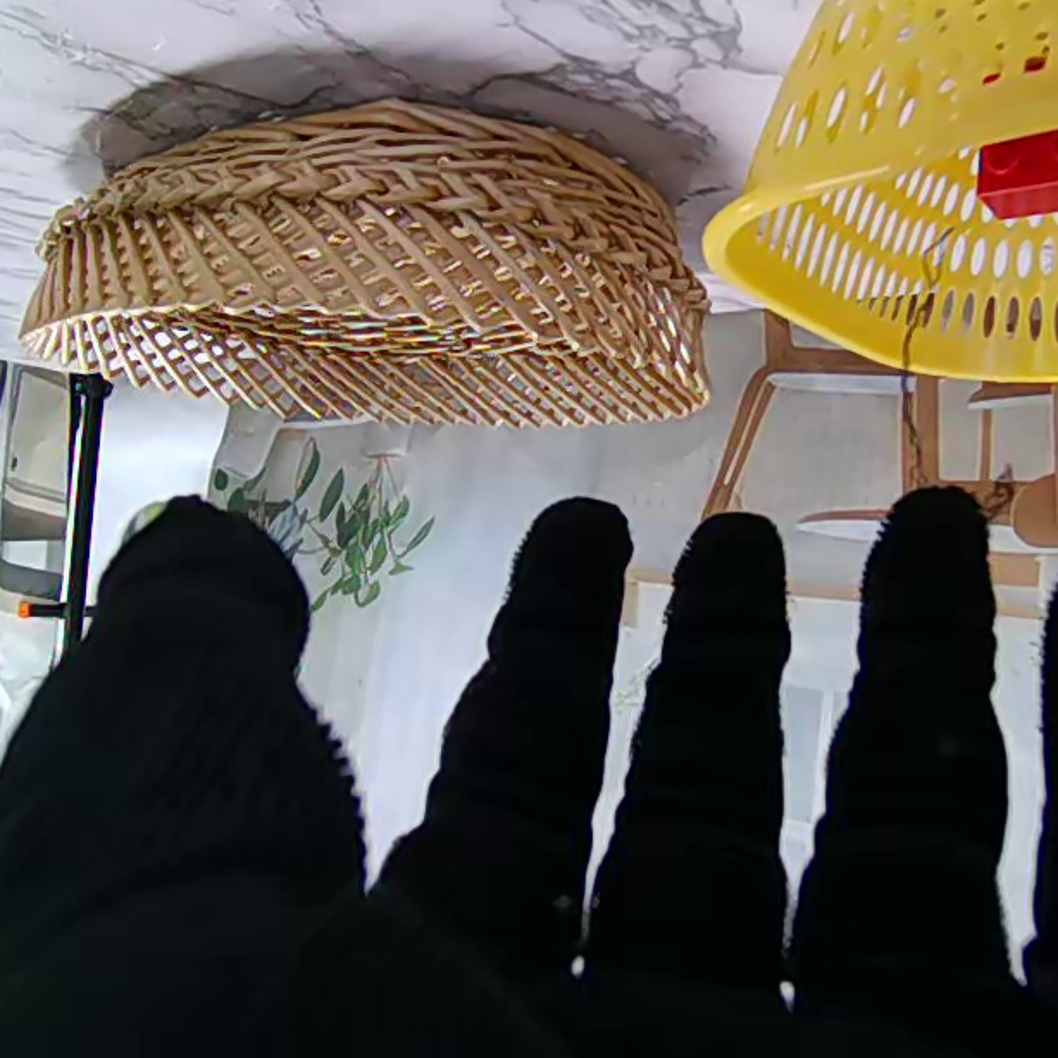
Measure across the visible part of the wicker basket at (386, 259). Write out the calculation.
Real size ≈ 23.9 cm
Opposite edges: (44, 246), (693, 274)
Size in the image = √((693 − 44)² + (274 − 246)²) = 650 px
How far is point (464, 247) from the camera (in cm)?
27.3
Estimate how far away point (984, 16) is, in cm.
15.4
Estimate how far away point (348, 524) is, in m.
0.993
